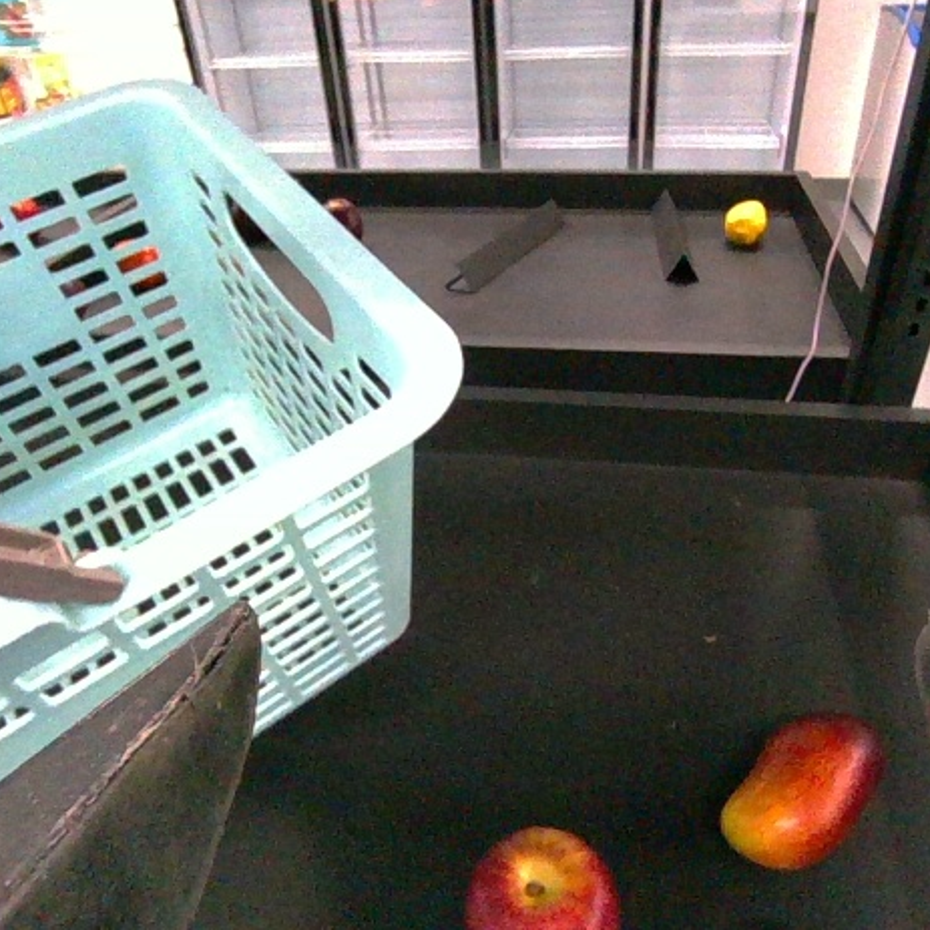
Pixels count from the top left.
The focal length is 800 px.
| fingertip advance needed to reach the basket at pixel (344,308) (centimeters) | 20.8 |
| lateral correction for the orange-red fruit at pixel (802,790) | right |
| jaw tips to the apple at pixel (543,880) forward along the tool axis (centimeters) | 17.1 |
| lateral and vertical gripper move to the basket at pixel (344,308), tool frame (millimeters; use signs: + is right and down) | -75, 31 |
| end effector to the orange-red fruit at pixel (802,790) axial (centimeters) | 22.2 |
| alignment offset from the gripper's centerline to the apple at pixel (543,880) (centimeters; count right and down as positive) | 0.2, 32.7 |
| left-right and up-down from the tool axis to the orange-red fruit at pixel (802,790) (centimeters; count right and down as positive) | 15.1, 32.2 |
